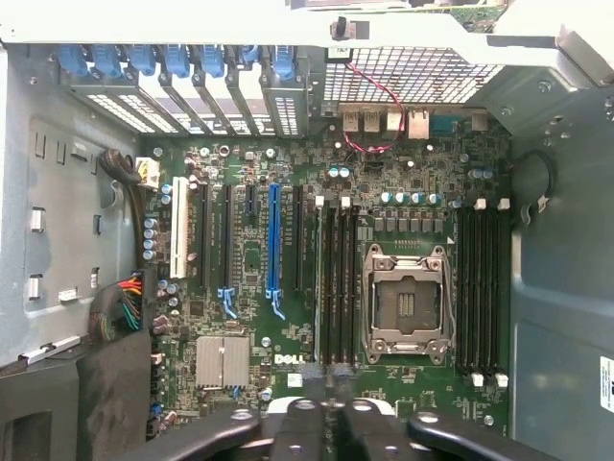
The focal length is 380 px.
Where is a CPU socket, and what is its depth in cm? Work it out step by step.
Pixel: (404, 309)
Edges: (405, 353), (407, 256)
Size in pixels = √((407 - 405)² + (353 - 256)²) = 97 px
Actual size ≈ 8.3 cm
Distance = focal length · actual size / size in pixels = 380 · 8.3 / 97 = 32.5 cm
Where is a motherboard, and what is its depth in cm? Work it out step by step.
Pixel: (314, 250)
Edges: (158, 275), (505, 275)
Size in pixels = 505 - 158 = 347 px
Actual size ≈ 30.3 cm
Distance = focal length · actual size / size in pixels = 380 · 30.3 / 347 = 33.2 cm
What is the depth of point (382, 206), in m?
0.332
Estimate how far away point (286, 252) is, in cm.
33.2
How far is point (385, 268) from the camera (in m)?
0.324
